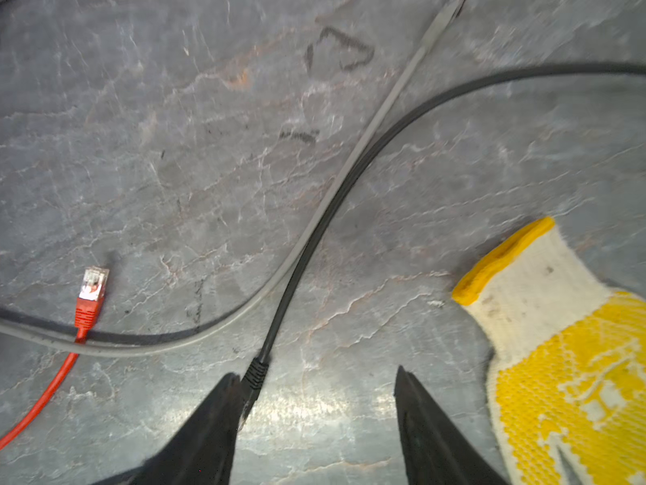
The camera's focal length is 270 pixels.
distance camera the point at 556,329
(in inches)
6.7
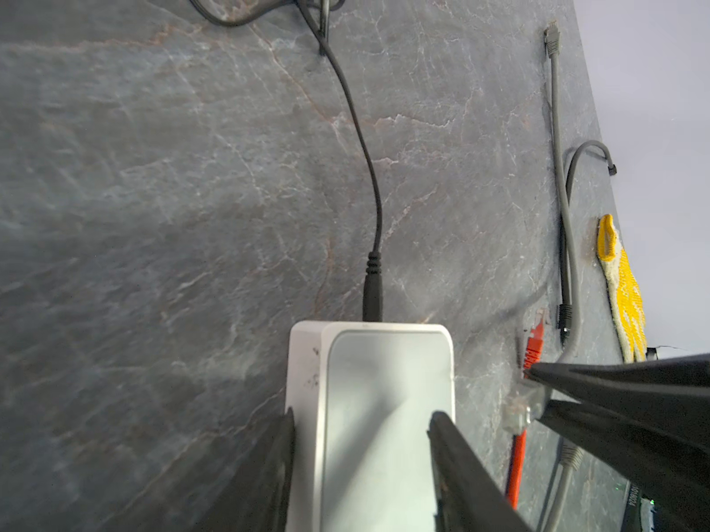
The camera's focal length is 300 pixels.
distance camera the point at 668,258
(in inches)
19.6
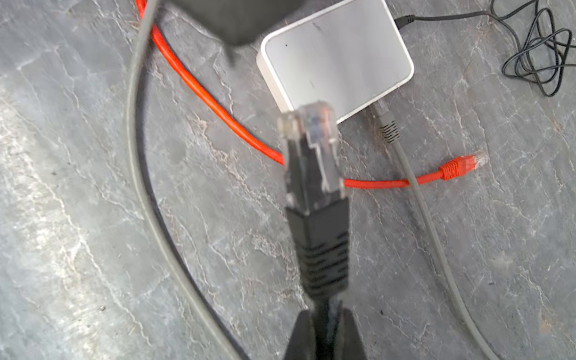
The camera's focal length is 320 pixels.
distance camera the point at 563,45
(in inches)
11.7
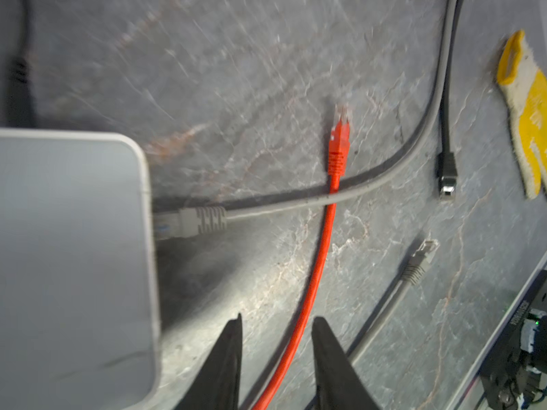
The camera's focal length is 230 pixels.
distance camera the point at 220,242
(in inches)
5.1
